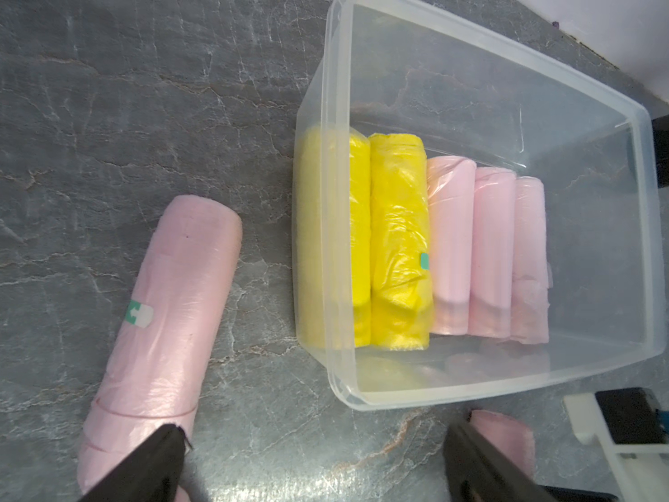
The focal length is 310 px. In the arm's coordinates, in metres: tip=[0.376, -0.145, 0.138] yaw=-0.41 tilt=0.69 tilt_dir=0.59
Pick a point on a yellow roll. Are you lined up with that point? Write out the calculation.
Yellow roll: pixel (400, 206)
Going straight down, the gripper lands at: (234, 363)
Offset right in the image ≈ 0.099 m
Offset up in the image ≈ 0.099 m
Image right, in the arm's axes = (cos(yaw), sin(yaw)) = (cos(-0.41), sin(-0.41)) = (0.917, -0.399)
Image up, in the arm's axes = (-sin(yaw), cos(yaw)) = (0.399, 0.917)
Move = offset right × image right + offset up × image up = 0.099 × (0.917, -0.399) + 0.099 × (0.399, 0.917) = (0.130, 0.051) m
New position = tip + move = (0.376, -0.145) + (0.130, 0.051) = (0.506, -0.094) m
Distance to move = √(0.130² + 0.051²) = 0.140 m
Lined up (within 0.02 m)? 0.140 ≥ 0.02, so no
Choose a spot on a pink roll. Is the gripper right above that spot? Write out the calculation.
Pink roll: pixel (448, 170)
Going straight down, the gripper lands at: (234, 363)
Offset right in the image ≈ 0.147 m
Offset up in the image ≈ 0.130 m
Image right, in the arm's axes = (cos(yaw), sin(yaw)) = (cos(-0.41), sin(-0.41)) = (0.917, -0.399)
Image up, in the arm's axes = (-sin(yaw), cos(yaw)) = (0.399, 0.917)
Move = offset right × image right + offset up × image up = 0.147 × (0.917, -0.399) + 0.130 × (0.399, 0.917) = (0.187, 0.061) m
New position = tip + move = (0.376, -0.145) + (0.187, 0.061) = (0.563, -0.084) m
Distance to move = √(0.187² + 0.061²) = 0.197 m
Lined up (within 0.02 m)? 0.197 ≥ 0.02, so no
